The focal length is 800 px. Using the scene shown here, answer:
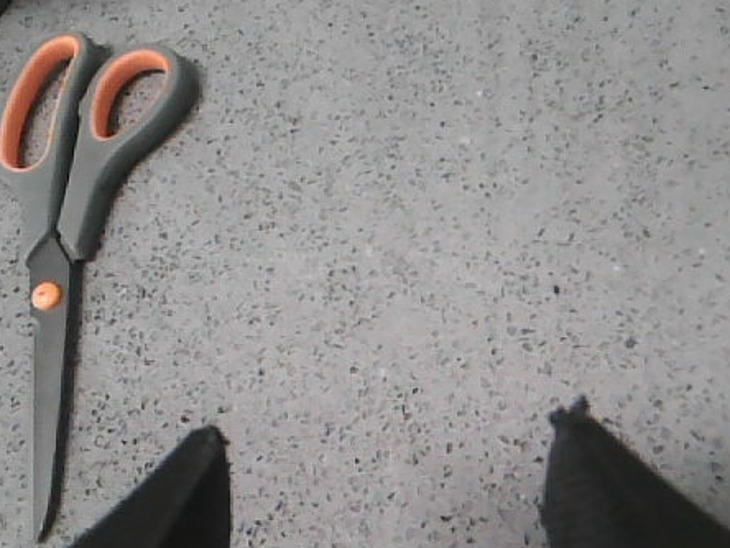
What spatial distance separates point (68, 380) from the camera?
0.903ft

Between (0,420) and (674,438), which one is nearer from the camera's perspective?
(674,438)

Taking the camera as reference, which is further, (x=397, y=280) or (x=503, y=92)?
(x=503, y=92)

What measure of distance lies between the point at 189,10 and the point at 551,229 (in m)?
0.193

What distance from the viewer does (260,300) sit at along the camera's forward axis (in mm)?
273

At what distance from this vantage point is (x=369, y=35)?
319 millimetres

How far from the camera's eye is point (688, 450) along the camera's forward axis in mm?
218

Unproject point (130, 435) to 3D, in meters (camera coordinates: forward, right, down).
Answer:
(0.260, -0.074, 0.051)

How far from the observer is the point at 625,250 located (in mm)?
249

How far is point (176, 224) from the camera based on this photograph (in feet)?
0.974

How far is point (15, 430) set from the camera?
0.891ft

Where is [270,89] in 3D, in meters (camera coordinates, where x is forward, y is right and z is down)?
(0.318, -0.037, -0.073)

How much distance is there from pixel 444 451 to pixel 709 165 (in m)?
0.125

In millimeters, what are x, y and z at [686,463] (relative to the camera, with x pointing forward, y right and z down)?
(216, 87, 51)

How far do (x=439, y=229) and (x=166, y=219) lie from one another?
0.103 m

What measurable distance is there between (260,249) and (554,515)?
0.188m

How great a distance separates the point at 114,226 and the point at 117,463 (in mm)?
91

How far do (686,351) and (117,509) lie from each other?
183 millimetres

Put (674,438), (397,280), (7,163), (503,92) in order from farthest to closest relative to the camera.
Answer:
(7,163) → (503,92) → (397,280) → (674,438)

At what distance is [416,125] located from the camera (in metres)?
0.292

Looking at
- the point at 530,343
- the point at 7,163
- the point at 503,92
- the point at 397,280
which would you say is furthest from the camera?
the point at 7,163

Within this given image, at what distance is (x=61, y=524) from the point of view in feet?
0.826
